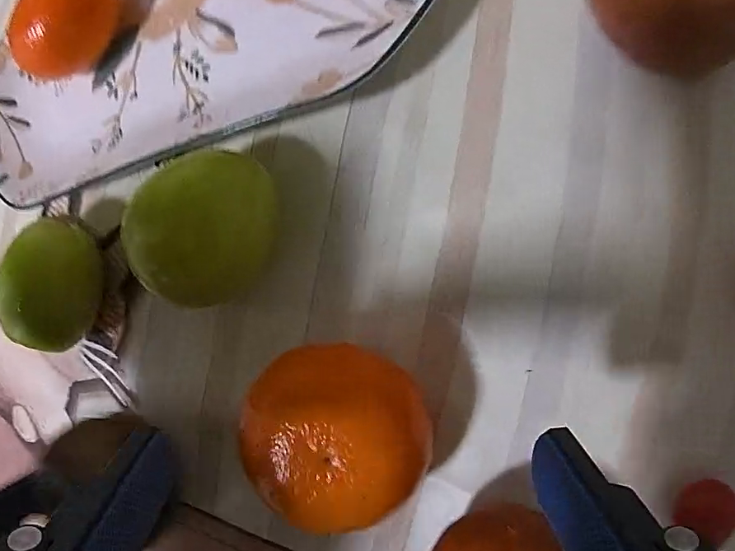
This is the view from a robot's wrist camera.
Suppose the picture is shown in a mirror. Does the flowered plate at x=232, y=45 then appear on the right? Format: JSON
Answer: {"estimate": "yes"}
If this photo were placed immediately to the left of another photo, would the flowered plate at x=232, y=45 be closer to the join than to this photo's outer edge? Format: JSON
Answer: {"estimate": "no"}
